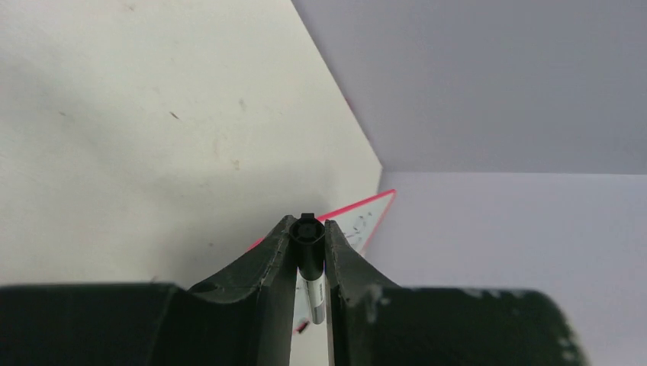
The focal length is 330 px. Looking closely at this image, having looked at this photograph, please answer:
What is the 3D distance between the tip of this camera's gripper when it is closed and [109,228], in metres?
0.304

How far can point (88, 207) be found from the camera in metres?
0.335

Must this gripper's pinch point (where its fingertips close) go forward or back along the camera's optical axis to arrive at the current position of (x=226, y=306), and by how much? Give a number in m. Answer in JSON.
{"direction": "back", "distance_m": 0.107}

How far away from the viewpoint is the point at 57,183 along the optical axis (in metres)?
0.312

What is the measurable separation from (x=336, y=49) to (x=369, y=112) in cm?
21.5

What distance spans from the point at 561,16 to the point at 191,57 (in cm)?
59.5

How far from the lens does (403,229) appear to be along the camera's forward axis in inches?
39.98

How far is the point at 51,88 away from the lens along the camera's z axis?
0.306 metres

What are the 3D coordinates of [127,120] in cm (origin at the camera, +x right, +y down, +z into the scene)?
(-21.8, -7.4, 36.7)

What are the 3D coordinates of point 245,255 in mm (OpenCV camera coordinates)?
(-23, 20, 98)

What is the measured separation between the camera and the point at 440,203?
101.3cm

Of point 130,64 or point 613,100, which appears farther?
point 613,100

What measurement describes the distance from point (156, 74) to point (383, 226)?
2.640ft

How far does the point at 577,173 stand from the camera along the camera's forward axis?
34.65 inches

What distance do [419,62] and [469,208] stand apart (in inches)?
18.83

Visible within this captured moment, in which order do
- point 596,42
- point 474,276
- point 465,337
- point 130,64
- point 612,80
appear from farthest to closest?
point 474,276, point 612,80, point 596,42, point 130,64, point 465,337

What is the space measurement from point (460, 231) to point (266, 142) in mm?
648

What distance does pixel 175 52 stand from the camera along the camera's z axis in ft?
1.374

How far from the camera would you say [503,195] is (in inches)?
37.10

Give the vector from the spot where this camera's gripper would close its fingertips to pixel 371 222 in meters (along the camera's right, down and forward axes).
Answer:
(0.099, 0.049, 0.476)

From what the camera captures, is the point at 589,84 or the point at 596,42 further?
the point at 589,84

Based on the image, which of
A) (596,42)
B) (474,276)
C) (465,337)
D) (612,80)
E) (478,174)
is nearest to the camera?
(465,337)

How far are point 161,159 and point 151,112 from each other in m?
0.057

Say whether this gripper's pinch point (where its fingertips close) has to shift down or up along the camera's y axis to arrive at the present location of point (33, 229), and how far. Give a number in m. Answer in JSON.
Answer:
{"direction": "down", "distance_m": 0.022}

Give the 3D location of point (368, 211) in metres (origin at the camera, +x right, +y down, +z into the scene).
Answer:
(0.078, 0.041, 0.554)

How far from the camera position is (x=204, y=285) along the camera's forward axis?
0.258ft

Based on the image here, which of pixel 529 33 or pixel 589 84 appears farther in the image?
pixel 589 84
